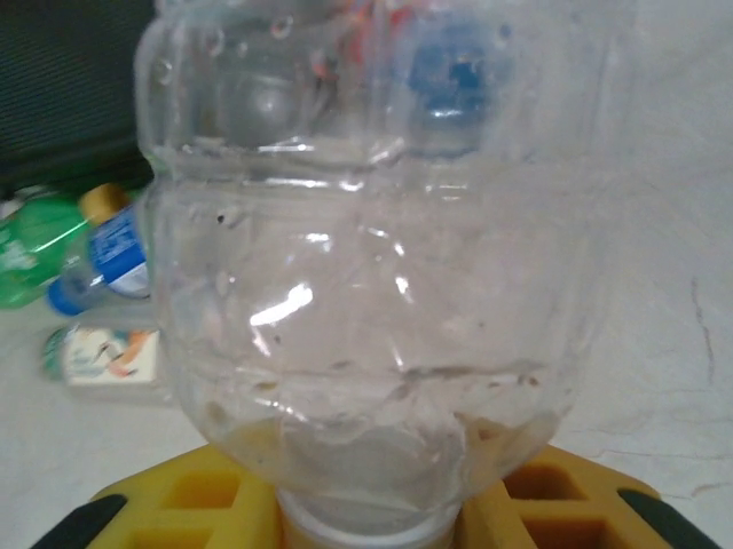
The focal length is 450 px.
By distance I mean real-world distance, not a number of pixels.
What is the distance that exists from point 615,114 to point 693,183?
0.160ft

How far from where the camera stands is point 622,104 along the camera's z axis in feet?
0.72

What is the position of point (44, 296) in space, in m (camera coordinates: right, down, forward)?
(-0.269, 0.018, 0.378)

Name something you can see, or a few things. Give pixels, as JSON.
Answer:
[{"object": "clear unlabelled plastic bottle", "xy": [367, 252]}]

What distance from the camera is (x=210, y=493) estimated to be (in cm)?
7.1

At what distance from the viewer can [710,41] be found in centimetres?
20.9

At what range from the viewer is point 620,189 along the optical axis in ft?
0.70

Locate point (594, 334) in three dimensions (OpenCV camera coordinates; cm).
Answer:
(10.8, 2.7, 20.6)

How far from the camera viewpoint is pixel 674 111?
0.687ft

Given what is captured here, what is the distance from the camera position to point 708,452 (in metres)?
0.18

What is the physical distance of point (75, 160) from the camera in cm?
29.4

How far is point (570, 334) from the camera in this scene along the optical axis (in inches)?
8.18

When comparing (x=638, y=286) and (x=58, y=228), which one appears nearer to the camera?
(x=638, y=286)

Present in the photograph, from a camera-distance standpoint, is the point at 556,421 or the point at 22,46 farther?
the point at 22,46

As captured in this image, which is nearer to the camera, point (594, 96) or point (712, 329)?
point (712, 329)

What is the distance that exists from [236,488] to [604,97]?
242 mm

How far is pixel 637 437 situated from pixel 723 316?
63 millimetres

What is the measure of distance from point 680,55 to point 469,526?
0.25 m
